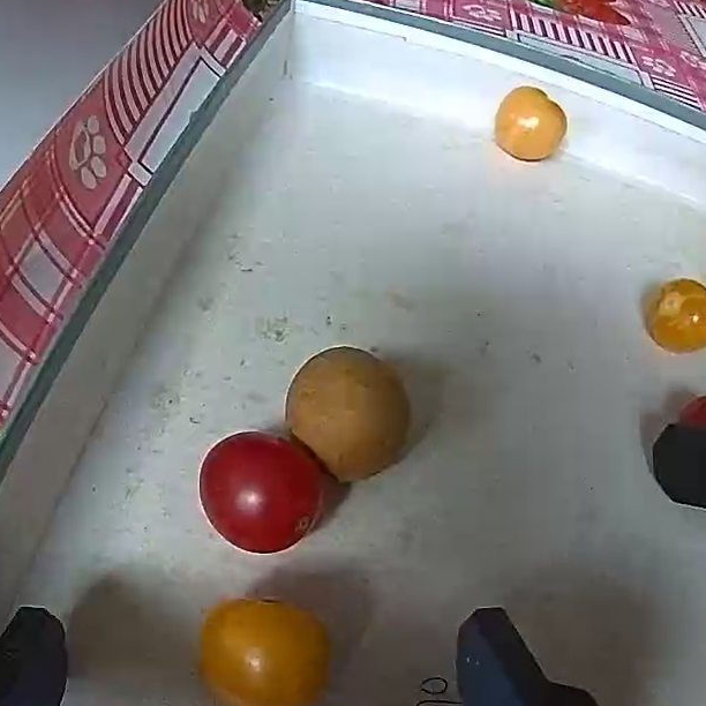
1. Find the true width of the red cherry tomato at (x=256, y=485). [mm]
Around 23 mm, I'd say.
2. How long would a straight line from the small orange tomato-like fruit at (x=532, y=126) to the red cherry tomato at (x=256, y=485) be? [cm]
It's about 16 cm.
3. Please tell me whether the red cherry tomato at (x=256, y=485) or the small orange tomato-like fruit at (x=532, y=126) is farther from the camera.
The small orange tomato-like fruit, I'd say.
